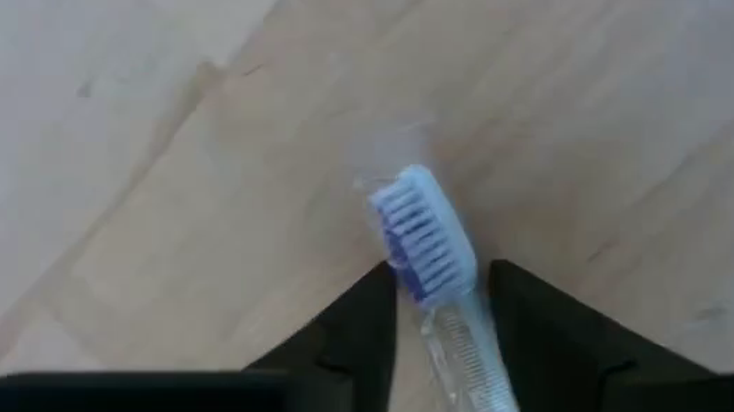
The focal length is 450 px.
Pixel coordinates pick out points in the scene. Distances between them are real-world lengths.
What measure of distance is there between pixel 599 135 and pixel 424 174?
0.038 meters

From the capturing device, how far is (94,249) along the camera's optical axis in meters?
0.130

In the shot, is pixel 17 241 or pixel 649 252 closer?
pixel 649 252

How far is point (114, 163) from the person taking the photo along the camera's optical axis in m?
0.122

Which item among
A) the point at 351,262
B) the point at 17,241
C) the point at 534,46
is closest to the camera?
the point at 534,46

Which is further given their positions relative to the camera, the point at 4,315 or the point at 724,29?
the point at 4,315

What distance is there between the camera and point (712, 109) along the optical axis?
8.3 centimetres

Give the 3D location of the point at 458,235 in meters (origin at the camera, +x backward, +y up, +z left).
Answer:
(-0.098, -0.007, -0.020)

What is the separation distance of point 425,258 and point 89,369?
0.111 metres

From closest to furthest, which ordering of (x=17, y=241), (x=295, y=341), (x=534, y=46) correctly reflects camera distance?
(x=295, y=341)
(x=534, y=46)
(x=17, y=241)

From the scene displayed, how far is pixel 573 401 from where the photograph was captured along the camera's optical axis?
0.064 m

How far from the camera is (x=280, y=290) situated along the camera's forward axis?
11.7cm

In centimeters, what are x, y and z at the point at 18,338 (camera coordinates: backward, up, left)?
(-14.5, -4.0, 10.5)

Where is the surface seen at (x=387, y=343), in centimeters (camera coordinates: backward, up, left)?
(-8.6, -2.6, -0.4)

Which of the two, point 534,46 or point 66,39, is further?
point 66,39

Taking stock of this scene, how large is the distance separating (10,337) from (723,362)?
19.3 centimetres

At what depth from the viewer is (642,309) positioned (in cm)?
9.5

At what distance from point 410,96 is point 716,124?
0.062 m

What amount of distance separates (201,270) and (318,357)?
7.0 centimetres

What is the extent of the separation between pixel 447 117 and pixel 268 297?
0.064 m

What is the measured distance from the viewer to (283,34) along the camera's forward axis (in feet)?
0.336

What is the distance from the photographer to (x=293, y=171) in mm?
109

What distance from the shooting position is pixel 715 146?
84mm
